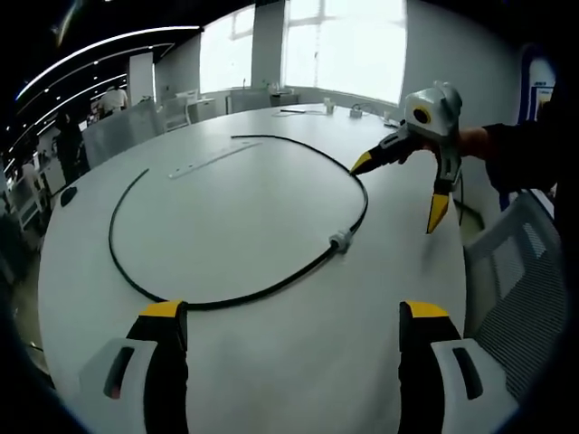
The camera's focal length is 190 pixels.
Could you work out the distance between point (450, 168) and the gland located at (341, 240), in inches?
Roughly 7.0 in.
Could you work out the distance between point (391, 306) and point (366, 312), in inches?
Roughly 1.3 in.
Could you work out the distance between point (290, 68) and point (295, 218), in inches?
Roughly 119.9 in.
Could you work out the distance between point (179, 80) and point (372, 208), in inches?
Roughly 227.1 in.
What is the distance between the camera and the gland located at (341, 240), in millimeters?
Roughly 230 mm.
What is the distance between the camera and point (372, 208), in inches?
Roughly 12.5 in.
